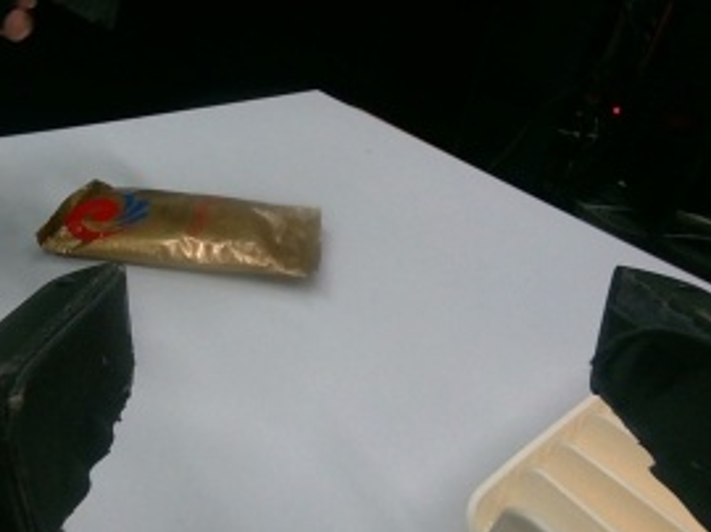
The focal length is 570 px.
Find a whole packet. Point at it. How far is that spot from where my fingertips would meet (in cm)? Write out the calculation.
Where the fingertips would meet: pixel (349, 312), depth ≈ 11.2 cm
Whole packet: pixel (183, 233), depth ≈ 40.3 cm
Forward = object depth - fingertip depth = 40.3 - 11.2 = 29.1 cm
Right of the fingertips ≈ -9.4 cm
Down from the fingertips ≈ -3.4 cm
Total distance = √(forward² + right² + down²) = √(29.1² + (-9.4)² + (-3.4)²) = 30.8 cm
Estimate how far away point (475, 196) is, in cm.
55.4
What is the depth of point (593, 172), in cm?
193.6
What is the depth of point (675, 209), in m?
1.592
